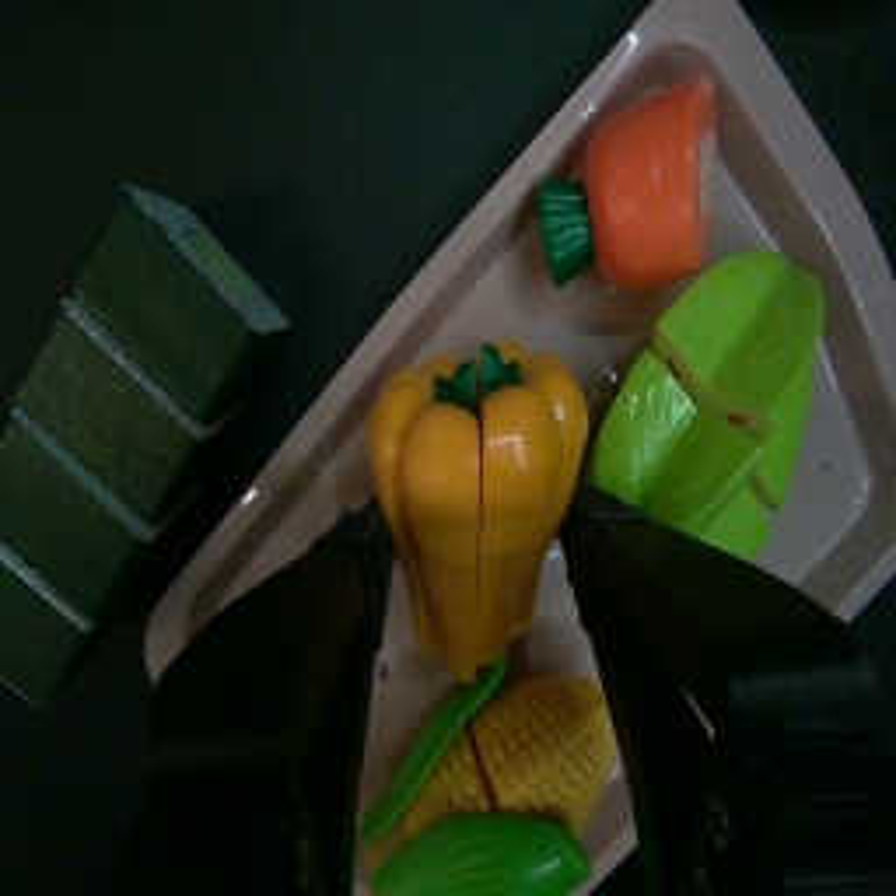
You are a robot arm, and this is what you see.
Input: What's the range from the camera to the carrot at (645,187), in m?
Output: 0.119
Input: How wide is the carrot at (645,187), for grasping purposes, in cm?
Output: 2.7
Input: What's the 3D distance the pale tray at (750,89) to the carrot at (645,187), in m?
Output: 0.046
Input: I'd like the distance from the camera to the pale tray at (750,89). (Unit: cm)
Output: 13.8
